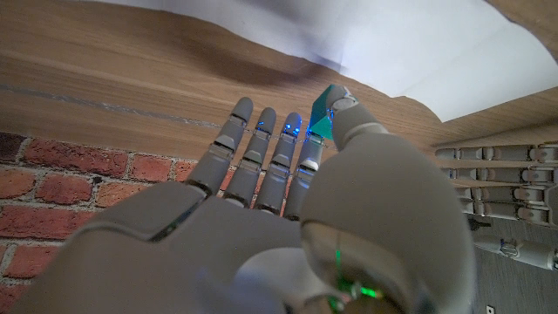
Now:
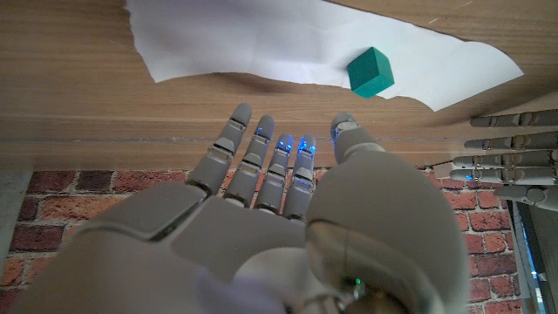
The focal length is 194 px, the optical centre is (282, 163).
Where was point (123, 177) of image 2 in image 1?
[39, 147]
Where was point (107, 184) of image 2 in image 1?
[13, 152]
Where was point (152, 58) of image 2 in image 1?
out of view
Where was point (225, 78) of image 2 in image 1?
[170, 18]
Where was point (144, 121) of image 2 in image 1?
[51, 67]
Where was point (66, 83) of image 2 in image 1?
out of view
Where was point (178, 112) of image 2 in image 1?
[104, 64]
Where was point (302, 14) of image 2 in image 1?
out of view
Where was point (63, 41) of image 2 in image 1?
out of view
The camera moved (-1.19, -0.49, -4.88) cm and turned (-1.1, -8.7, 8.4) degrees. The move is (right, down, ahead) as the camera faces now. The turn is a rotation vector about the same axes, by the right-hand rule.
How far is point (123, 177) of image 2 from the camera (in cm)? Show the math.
In image 1: (39, 147)
Lens distortion: small
Without the rotation = (39, 147) rotated by (1.1, 8.7, -8.4) degrees = (103, 174)
Parallax in x = 103 - 123 = -20 px
Pixels from centre = 103 - 282 = -179 px
Depth = (focal length * move right - pixels from centre * move ahead) / parallax = (194 * (-1.19) - (-179) * (-4.88)) / (-20) = (-230.86 - 873.52) / (-20) = -1104.38 / (-20) = 55.2 cm
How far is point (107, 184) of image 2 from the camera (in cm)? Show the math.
In image 1: (13, 152)
Lens distortion: small
Without the rotation = (13, 152) rotated by (1.1, 8.7, -8.4) degrees = (85, 181)
Parallax in x = 85 - 107 = -22 px
Pixels from centre = 85 - 282 = -197 px
Depth = (focal length * move right - pixels from centre * move ahead) / parallax = (194 * (-1.19) - (-197) * (-4.88)) / (-22) = (-230.86 - 961.36) / (-22) = -1192.22 / (-22) = 54.2 cm
